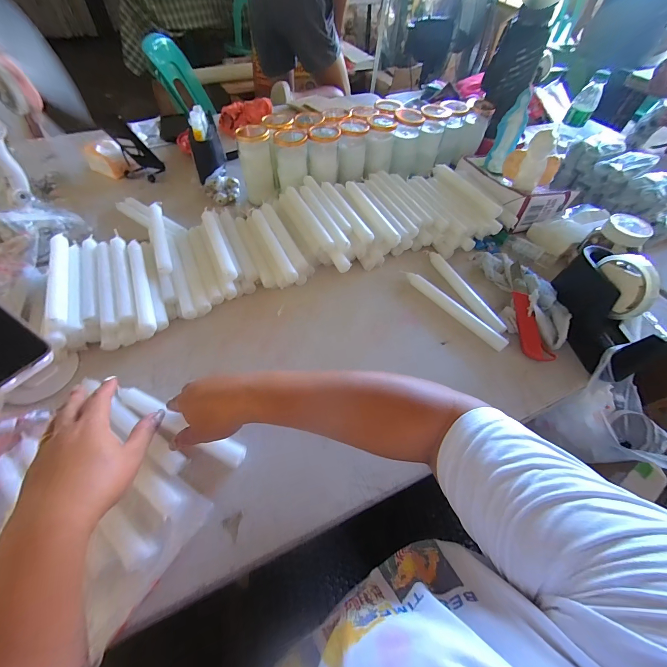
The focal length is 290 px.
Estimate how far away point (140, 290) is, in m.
0.46
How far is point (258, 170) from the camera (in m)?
0.60
